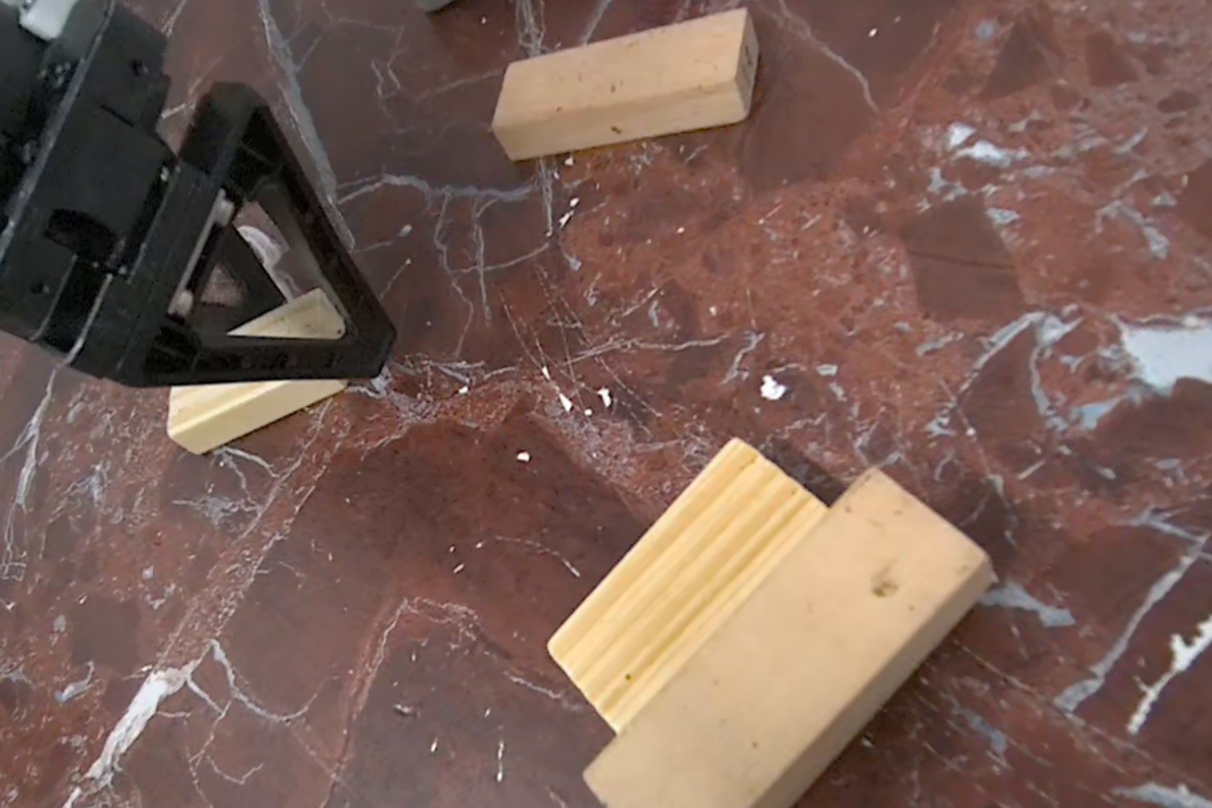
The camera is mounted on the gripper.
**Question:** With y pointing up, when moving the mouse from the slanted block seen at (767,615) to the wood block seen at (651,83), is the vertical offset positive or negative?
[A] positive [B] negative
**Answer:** [A]

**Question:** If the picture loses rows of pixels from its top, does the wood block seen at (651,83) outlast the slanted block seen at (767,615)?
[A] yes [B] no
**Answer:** [B]

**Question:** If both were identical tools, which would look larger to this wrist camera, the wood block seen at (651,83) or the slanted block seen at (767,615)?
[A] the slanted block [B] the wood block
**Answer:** [A]

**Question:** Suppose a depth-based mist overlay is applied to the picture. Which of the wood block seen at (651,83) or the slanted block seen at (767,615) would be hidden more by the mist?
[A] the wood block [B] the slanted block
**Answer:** [A]

